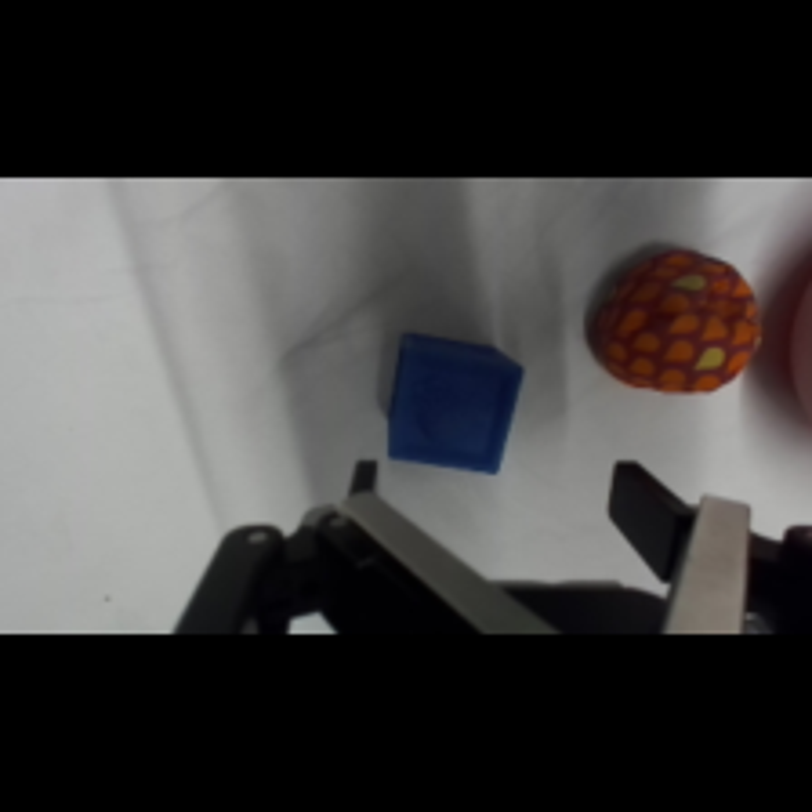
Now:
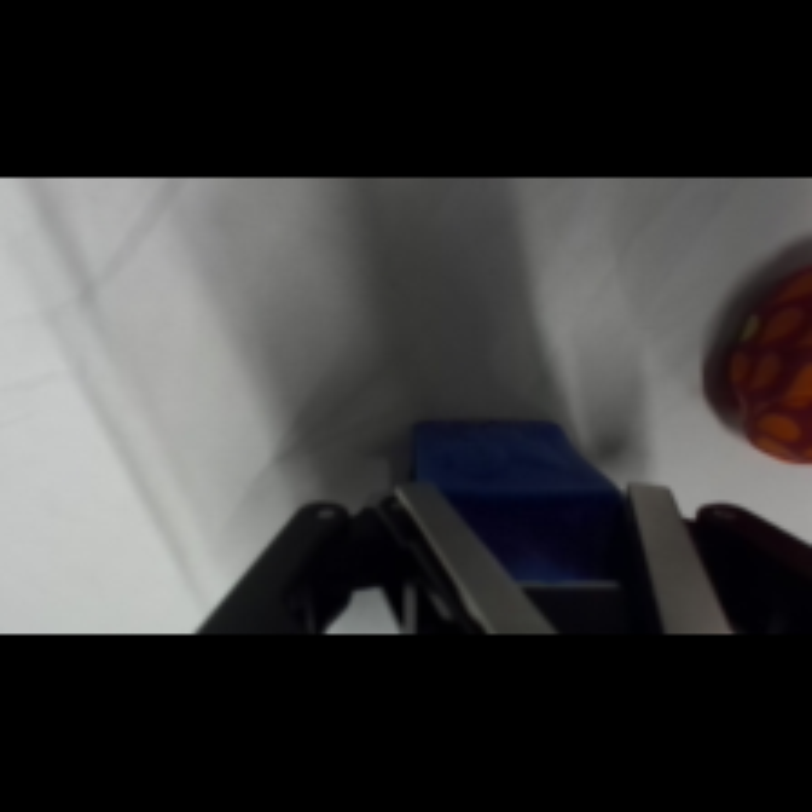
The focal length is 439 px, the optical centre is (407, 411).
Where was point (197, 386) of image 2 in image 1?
[252, 286]
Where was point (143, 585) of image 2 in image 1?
[187, 429]
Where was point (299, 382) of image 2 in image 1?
[321, 293]
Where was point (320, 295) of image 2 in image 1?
[344, 236]
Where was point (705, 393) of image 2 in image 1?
[584, 337]
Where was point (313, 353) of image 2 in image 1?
[334, 274]
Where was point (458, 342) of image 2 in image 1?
[429, 280]
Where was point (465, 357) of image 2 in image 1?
[433, 291]
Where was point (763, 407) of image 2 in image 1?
[607, 339]
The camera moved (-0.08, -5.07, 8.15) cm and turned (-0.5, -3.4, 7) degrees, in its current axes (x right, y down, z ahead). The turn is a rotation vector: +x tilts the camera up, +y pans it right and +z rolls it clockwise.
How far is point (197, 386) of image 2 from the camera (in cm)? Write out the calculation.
Match in image 1: (252, 286)
Lens distortion: small
With the camera's turn undone = (252, 286) rotated by (0.5, 3.4, -7) degrees = (266, 302)
Parallax in y = 302 − 386 = -84 px
Pixels from centre = 302 − 411 = -109 px
Depth = (focal length × move down − pixels from centre × move ahead) ÷ parallax = (439 × (-5.07) − (-109) × 8.15) ÷ (-84) = (-2225.73 − (-888.35)) ÷ (-84) = -1337.38 ÷ (-84) = 15.9 cm
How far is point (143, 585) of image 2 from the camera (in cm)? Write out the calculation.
Match in image 1: (187, 429)
Lens distortion: small
With the camera's turn undone = (187, 429) rotated by (0.5, 3.4, -7) degrees = (222, 449)
Parallax in y = 449 − 585 = -136 px
Pixels from centre = 449 − 411 = 38 px
Depth = (focal length × move down − pixels from centre × move ahead) ÷ parallax = (439 × (-5.07) − 38 × 8.15) ÷ (-136) = (-2225.73 − 309.7) ÷ (-136) = -2535.43 ÷ (-136) = 18.6 cm
